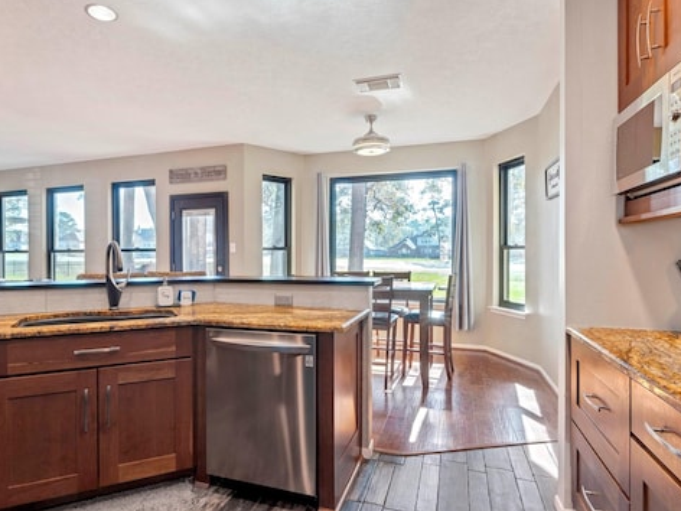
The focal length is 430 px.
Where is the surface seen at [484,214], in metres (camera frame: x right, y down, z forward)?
(1.69, -0.49, 5.35)

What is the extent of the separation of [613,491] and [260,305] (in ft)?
6.15

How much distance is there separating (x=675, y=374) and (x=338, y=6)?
2155 mm

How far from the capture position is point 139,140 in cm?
493

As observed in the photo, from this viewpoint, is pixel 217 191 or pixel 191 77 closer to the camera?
pixel 191 77

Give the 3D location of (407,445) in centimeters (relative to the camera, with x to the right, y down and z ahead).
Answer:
(41, 121, 279)

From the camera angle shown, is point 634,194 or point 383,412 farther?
point 383,412

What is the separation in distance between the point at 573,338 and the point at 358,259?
4.00 m

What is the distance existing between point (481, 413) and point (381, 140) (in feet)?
8.10

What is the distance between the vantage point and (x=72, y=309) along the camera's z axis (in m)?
2.32

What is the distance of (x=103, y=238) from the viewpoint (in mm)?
5796

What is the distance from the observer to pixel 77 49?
262 centimetres

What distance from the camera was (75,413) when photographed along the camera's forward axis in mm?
1847

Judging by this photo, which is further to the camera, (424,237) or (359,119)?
(424,237)

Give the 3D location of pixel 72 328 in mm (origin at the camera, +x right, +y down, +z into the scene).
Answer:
(-1228, 334, 1839)

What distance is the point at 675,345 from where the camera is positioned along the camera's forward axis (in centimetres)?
161

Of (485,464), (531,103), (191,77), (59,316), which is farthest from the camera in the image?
(531,103)

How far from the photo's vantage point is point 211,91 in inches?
136

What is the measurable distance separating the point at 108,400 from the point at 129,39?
214 centimetres

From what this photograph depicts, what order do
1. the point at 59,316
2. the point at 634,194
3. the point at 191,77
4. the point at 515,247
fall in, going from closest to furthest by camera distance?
the point at 634,194 → the point at 59,316 → the point at 191,77 → the point at 515,247

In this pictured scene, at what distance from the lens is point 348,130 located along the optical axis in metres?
4.78

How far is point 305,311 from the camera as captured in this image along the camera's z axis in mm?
2451

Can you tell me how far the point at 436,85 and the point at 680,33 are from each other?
86.4 inches
